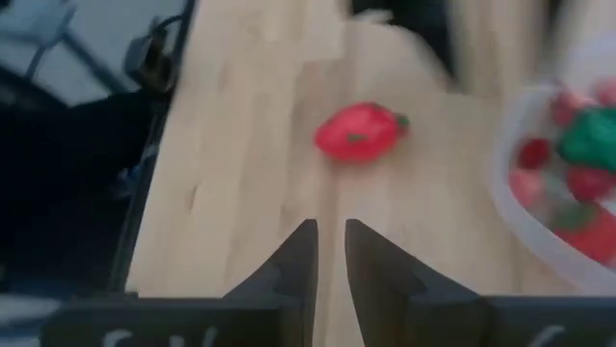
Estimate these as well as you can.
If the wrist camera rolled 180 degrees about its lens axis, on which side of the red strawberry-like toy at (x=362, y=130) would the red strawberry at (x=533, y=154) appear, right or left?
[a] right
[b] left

b

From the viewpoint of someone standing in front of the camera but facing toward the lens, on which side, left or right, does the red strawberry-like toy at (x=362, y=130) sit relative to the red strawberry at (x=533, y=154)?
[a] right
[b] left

a

